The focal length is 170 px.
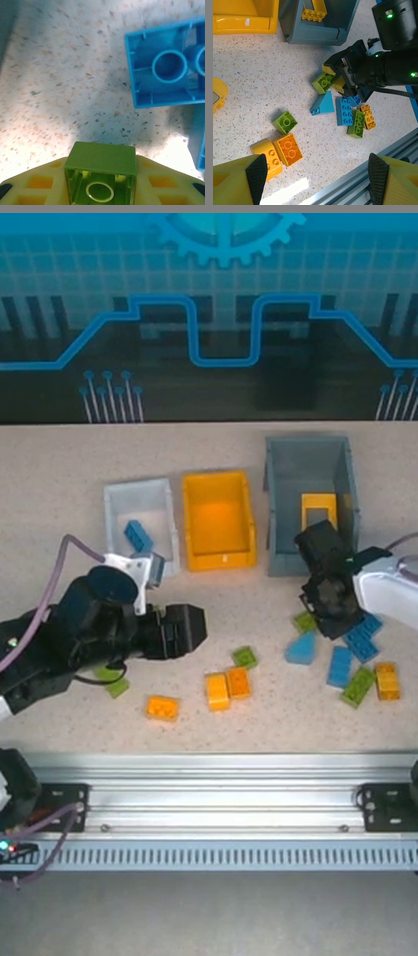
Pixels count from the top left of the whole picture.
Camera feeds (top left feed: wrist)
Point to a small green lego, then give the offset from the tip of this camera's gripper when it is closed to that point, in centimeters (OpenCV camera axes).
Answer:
(101, 161), offset (0.0, -0.8, -1.5)

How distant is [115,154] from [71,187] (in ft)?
0.083

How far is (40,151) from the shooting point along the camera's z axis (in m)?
0.127

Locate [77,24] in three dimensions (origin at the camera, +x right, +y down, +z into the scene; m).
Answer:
(-0.014, -0.044, 0.093)

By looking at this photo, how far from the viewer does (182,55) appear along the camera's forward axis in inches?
2.51

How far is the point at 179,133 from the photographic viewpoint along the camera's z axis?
9.6 centimetres

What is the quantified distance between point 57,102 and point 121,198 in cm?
6.8

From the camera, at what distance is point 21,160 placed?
136 millimetres

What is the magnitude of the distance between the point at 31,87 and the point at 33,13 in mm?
45

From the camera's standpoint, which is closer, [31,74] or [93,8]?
[93,8]

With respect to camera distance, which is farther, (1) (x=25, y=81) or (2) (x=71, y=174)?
(1) (x=25, y=81)

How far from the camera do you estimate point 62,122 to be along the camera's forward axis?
0.374 feet

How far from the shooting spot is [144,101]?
0.074 meters

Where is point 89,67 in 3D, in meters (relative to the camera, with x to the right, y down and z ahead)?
(-0.008, -0.020, 0.098)

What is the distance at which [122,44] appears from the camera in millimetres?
90

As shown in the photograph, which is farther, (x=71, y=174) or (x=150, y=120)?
(x=150, y=120)

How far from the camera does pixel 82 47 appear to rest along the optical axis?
9.6cm
